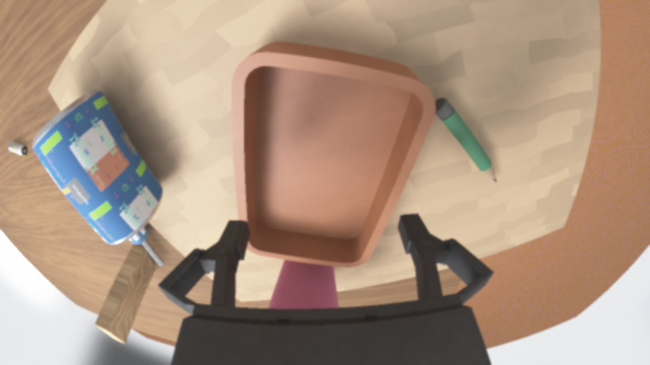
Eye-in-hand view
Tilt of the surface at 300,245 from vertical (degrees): 0
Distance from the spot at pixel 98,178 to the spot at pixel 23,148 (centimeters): 26
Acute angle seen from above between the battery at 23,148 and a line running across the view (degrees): 13
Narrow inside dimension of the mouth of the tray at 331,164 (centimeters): 9
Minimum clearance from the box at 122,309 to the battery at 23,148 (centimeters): 22
